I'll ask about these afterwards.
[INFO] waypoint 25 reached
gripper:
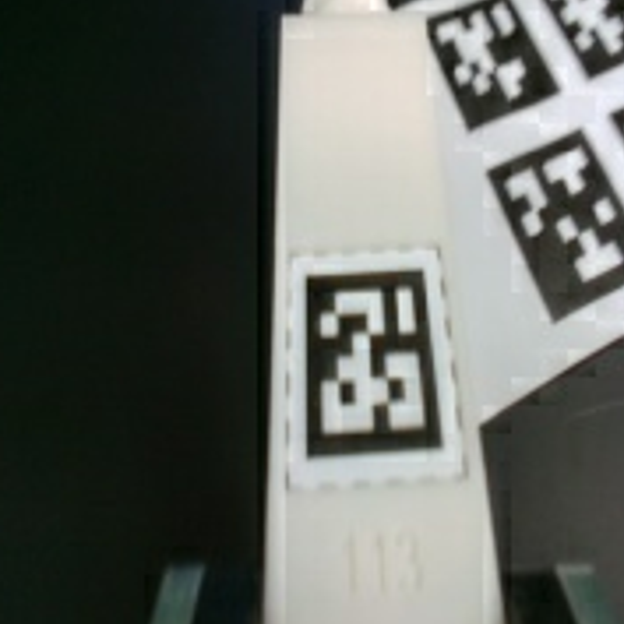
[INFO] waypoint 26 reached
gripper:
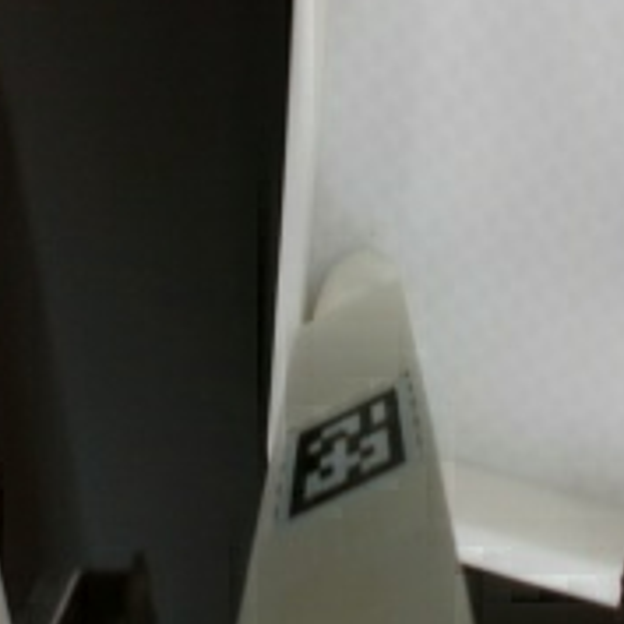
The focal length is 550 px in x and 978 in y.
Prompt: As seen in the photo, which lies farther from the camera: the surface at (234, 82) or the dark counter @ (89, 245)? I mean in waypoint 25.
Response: The surface at (234, 82) lies farther out.

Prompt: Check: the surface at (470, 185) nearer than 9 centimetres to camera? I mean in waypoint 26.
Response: No

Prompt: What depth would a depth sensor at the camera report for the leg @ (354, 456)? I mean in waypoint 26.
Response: Its depth is about 9.4 centimetres.

